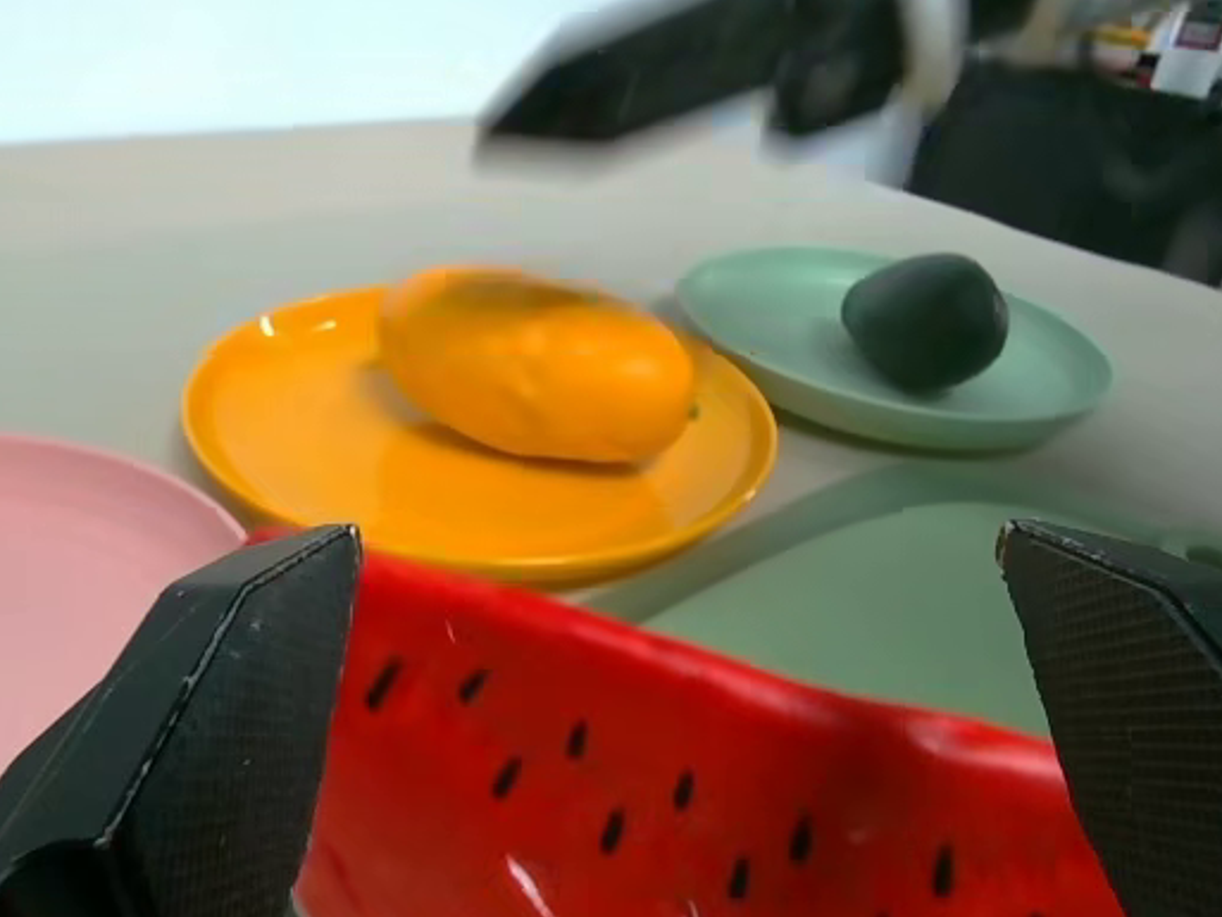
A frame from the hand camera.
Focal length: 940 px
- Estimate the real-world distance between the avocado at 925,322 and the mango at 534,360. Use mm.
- distance from the avocado at 925,322 to the mango at 534,360 is roughly 174 mm
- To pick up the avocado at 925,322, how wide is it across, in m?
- The avocado at 925,322 has a width of 0.058 m.
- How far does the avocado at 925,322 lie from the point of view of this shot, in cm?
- Along the camera's viewing axis, the avocado at 925,322 is 36.9 cm out.
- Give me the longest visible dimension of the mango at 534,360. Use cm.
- The true length of the mango at 534,360, not its pixel size, is 10.3 cm.
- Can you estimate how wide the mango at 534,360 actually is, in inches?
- Edge to edge, the mango at 534,360 spans 2.2 in.
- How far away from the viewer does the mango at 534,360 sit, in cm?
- The mango at 534,360 sits 28.1 cm from the camera.
